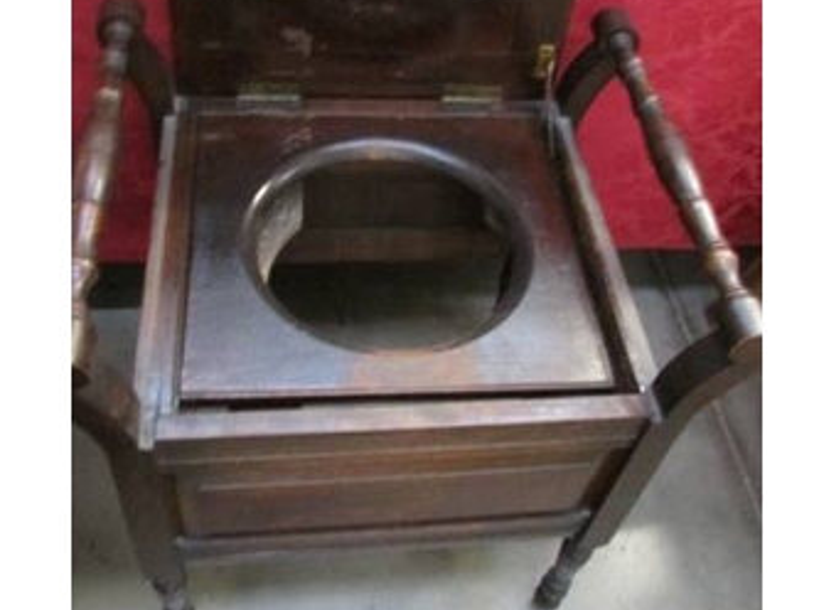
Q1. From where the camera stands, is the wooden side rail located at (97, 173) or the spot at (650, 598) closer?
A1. wooden side rail located at (97, 173)

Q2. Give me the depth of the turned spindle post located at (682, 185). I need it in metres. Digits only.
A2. 1.095

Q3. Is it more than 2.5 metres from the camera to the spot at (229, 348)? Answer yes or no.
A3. No.

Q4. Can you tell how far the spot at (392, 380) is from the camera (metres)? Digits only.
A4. 1.046

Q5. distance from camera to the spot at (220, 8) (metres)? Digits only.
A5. 1.195

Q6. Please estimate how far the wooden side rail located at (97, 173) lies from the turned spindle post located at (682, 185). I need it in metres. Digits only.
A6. 0.518

